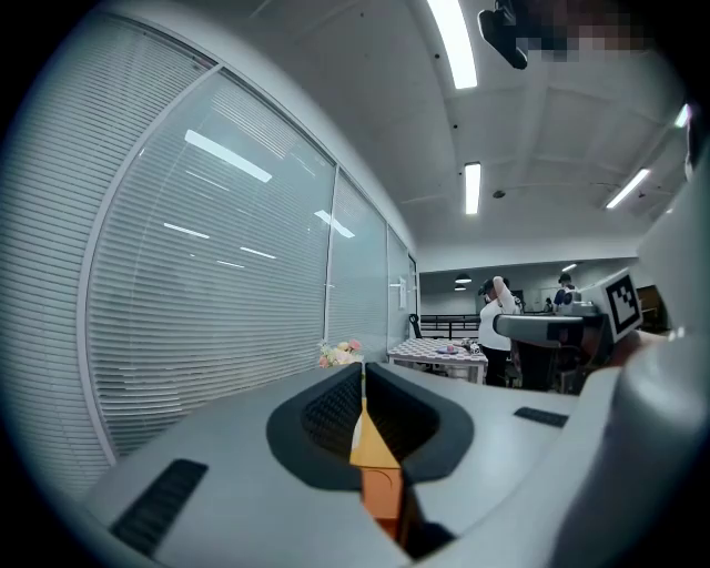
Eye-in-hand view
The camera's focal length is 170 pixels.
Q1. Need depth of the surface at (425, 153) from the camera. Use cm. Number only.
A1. 211.8

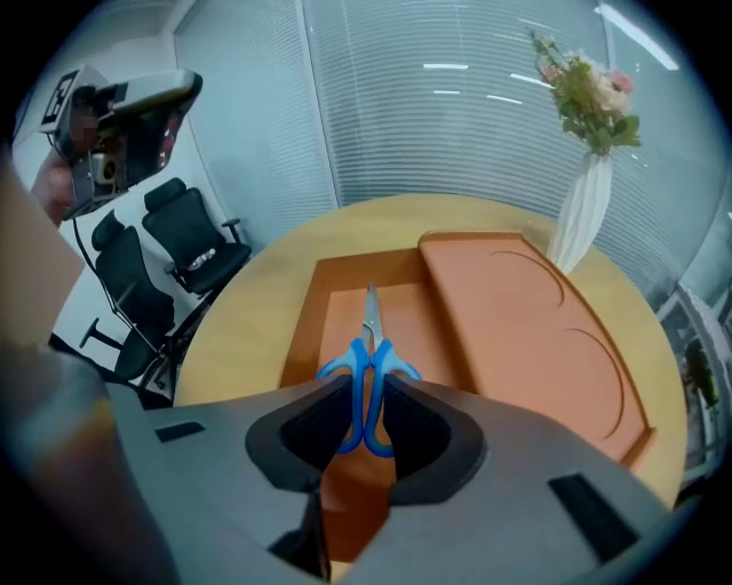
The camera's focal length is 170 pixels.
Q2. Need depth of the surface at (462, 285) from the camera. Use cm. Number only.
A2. 14.0

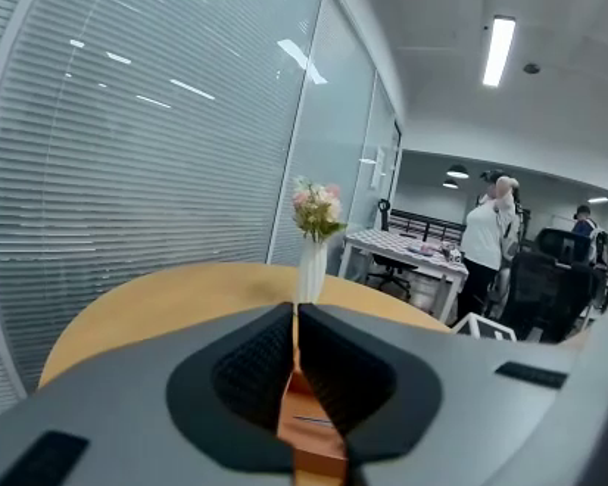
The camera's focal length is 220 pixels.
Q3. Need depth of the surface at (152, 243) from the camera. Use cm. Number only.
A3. 62.9

